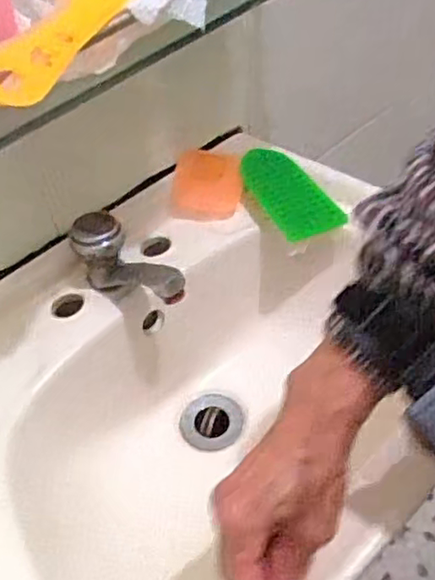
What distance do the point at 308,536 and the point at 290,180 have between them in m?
0.362

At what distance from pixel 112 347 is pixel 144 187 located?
0.579ft

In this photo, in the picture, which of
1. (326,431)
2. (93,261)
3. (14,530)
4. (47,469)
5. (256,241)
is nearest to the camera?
(326,431)

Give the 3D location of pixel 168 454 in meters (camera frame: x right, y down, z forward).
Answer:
(-0.045, 0.151, 0.566)

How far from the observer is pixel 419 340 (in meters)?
0.319

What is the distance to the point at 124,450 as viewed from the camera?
0.539 metres

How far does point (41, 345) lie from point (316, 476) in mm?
287

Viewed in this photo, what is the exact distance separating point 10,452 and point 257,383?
255mm

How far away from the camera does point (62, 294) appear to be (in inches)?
21.78

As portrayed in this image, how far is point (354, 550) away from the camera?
0.366m

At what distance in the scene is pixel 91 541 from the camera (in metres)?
0.453

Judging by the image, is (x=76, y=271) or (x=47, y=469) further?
(x=76, y=271)

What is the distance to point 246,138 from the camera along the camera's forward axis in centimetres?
67.4

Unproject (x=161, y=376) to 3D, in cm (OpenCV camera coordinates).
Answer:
(-5.3, 8.3, 58.7)

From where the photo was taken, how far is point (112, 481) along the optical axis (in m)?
0.509

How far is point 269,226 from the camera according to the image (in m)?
0.590

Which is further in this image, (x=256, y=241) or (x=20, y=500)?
(x=256, y=241)

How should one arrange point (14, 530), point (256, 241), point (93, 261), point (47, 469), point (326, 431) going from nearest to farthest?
point (326, 431) < point (14, 530) < point (47, 469) < point (93, 261) < point (256, 241)

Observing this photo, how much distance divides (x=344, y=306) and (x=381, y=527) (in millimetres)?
141

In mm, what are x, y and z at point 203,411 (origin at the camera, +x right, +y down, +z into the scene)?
(-14, 120, 611)

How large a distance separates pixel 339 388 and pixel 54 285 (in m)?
0.321

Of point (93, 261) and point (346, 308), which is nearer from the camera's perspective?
point (346, 308)

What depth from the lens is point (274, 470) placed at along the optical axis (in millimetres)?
327
